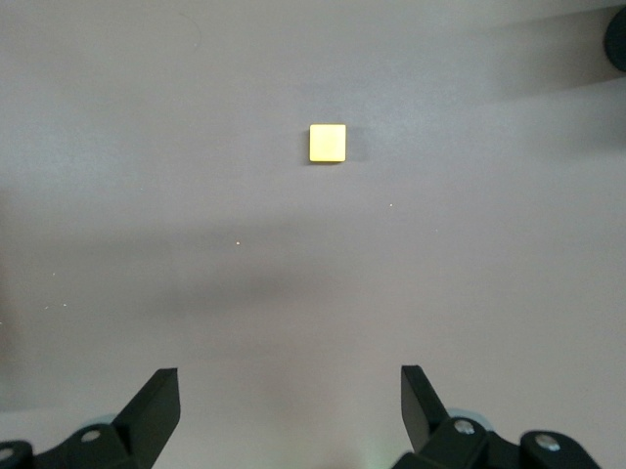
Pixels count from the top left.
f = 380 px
In the pointing direction, the distance still to close between the jaws and the yellow block at (327, 149) is 38.4cm.
The yellow block at (327, 149) is positioned to the gripper's right.
